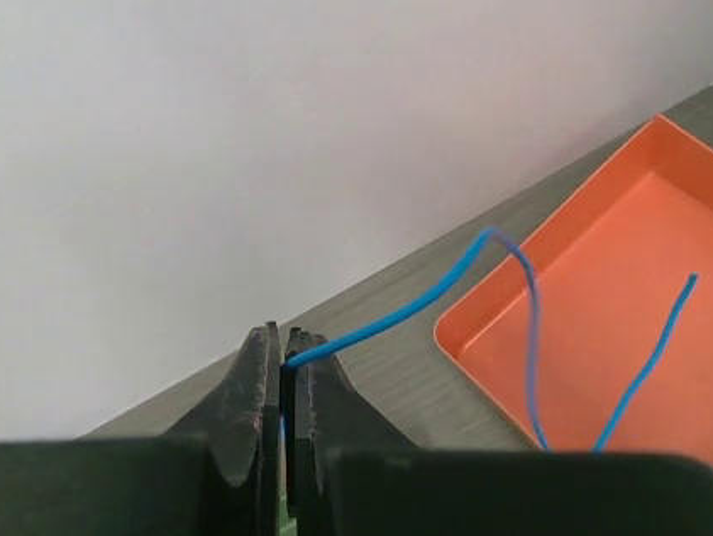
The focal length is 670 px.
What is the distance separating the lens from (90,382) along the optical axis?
49.6 centimetres

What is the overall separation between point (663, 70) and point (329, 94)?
24.0 centimetres

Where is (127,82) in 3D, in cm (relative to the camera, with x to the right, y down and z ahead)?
(-10.4, -8.5, 29.4)

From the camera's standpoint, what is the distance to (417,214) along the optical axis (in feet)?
1.565

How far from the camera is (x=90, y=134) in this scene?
0.310 m

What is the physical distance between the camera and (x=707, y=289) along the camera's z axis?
1.426 ft

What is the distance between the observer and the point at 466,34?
353 mm

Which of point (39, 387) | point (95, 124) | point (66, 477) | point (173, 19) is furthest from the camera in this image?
point (39, 387)

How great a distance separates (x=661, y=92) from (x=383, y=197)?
0.206m

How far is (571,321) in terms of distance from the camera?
1.495ft

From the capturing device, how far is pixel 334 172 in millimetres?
404

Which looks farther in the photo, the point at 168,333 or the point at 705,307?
the point at 168,333

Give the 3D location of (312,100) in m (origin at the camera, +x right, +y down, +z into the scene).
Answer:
(-0.024, -0.088, 0.348)

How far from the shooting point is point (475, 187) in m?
0.477

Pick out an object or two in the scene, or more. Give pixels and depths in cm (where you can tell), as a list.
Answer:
- blue cable [403, 309]
- orange tray [659, 204]: 46.5 cm

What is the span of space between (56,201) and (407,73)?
0.197 meters

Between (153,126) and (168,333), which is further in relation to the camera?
(168,333)

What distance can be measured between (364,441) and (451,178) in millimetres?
388
